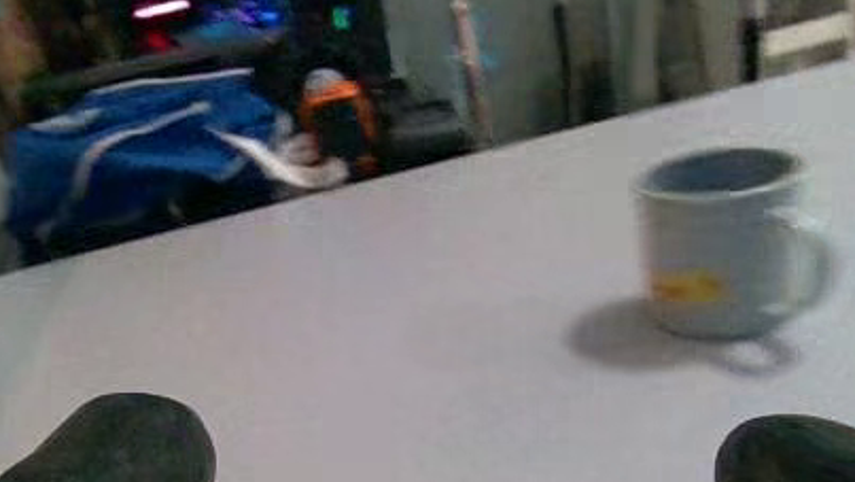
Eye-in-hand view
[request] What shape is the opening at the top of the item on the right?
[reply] The opening is round.
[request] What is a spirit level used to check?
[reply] A spirit level is used to check whether a surface is perfectly horizontal or vertical.
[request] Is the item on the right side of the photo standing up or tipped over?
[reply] Standing upright
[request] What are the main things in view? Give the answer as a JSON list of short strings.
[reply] ["mug", "white tabletop", "blue fabric item with white strips", "orange and black object", "two dark gripper fingers"]
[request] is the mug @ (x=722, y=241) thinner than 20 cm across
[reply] Yes
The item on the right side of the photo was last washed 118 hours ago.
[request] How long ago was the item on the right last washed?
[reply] It was last washed 118 hours ago.
